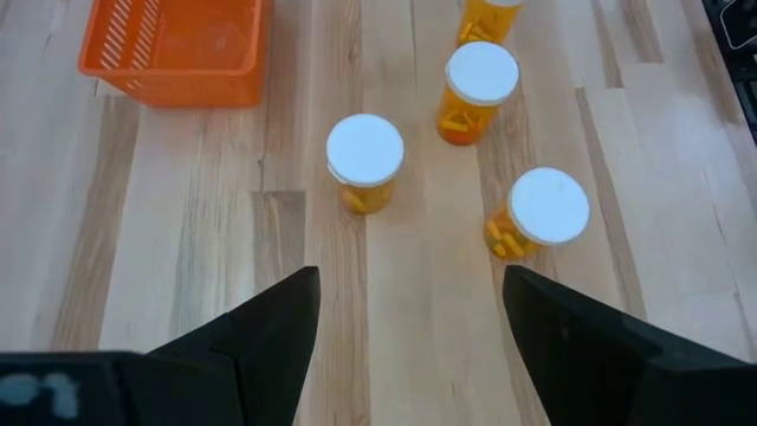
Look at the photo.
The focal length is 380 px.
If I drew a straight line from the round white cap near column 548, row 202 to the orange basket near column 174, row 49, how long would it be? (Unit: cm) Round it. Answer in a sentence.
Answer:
Measured in 3D, the distance from the round white cap near column 548, row 202 to the orange basket near column 174, row 49 is 31 cm.
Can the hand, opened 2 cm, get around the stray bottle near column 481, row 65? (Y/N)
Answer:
N
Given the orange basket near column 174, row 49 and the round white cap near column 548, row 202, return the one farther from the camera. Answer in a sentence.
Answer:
Of the orange basket near column 174, row 49 and the round white cap near column 548, row 202, the one with the larger depth is the orange basket.
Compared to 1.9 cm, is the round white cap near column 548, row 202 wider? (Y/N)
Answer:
Y
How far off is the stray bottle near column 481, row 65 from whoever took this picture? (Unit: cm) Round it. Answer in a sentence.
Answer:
In this image, the depth of the stray bottle near column 481, row 65 is roughly 24 cm.
